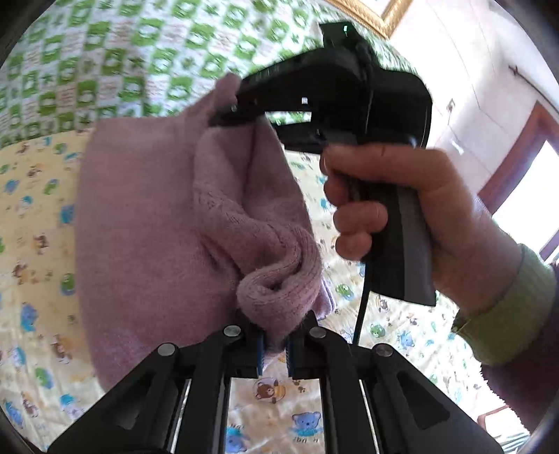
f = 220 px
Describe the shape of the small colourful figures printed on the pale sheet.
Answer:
They are shaped like little teddy bears.
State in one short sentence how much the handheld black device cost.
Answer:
The photo can't tell me how much the black device cost.
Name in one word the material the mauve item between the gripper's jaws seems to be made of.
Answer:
Fabric
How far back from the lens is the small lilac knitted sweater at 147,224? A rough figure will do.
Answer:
The range from the camera to the small lilac knitted sweater at 147,224 is 6 inches.
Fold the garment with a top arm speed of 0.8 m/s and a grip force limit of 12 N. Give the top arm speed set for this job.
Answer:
0.8 m/s
